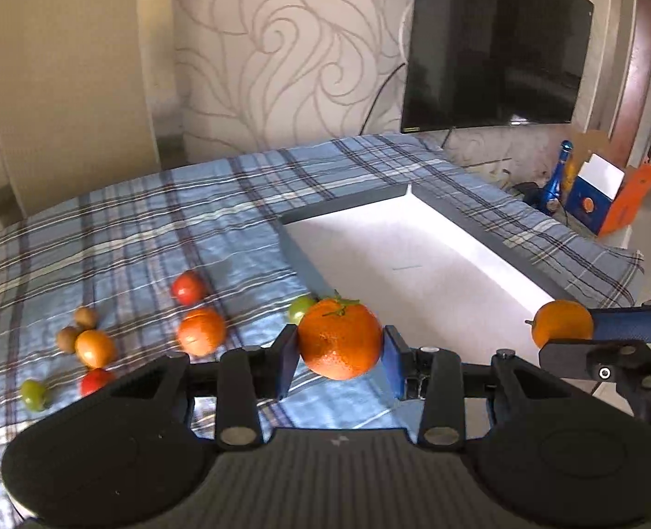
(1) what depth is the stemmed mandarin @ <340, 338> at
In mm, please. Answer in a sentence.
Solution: Relative to the camera, the stemmed mandarin @ <340, 338> sits at a depth of 136 mm.
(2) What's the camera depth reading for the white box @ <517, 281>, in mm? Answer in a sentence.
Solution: Along the camera's viewing axis, the white box @ <517, 281> is 296 mm out.
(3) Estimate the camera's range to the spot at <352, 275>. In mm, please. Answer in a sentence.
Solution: The range from the camera to the spot at <352, 275> is 329 mm.
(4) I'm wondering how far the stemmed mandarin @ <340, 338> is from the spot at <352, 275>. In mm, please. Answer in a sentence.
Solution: The estimated distance from the stemmed mandarin @ <340, 338> to the spot at <352, 275> is 195 mm.
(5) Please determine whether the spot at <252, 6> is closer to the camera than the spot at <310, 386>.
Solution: No
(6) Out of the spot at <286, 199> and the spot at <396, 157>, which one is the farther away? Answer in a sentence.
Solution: Between the spot at <286, 199> and the spot at <396, 157>, the one lying at greater depth is the spot at <396, 157>.
